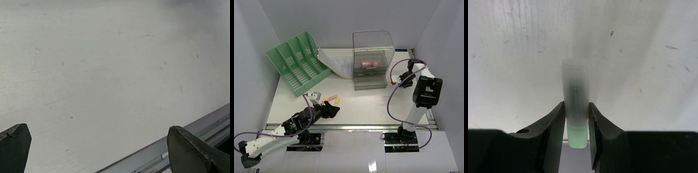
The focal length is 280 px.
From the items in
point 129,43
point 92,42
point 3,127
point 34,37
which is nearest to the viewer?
point 3,127

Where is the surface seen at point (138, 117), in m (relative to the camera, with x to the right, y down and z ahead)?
(0.033, 0.042, 0.386)

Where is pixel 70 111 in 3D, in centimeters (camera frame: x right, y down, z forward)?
(-5.2, 3.0, 32.0)

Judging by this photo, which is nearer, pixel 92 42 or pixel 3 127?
pixel 3 127

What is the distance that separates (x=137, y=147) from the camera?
0.370 m

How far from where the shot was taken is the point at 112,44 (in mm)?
391

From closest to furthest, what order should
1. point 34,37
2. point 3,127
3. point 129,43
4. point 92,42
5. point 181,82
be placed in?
point 3,127 → point 34,37 → point 92,42 → point 129,43 → point 181,82

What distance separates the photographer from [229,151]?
1.645 ft

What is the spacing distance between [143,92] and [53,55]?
14.6 cm

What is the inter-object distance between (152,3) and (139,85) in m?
0.159

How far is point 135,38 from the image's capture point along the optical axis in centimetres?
42.5

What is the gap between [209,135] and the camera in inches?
19.07

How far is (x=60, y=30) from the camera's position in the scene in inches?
13.44

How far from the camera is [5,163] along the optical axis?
0.375 ft

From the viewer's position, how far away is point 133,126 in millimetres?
376

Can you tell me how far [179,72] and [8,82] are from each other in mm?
291

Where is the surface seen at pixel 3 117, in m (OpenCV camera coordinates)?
(-0.111, 0.031, 0.270)

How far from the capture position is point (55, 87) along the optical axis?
0.316 m

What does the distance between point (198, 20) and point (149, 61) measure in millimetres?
191

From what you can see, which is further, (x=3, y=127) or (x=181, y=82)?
(x=181, y=82)

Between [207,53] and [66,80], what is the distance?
1.075 ft

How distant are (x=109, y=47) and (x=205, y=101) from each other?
0.719ft

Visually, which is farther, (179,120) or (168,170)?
(179,120)
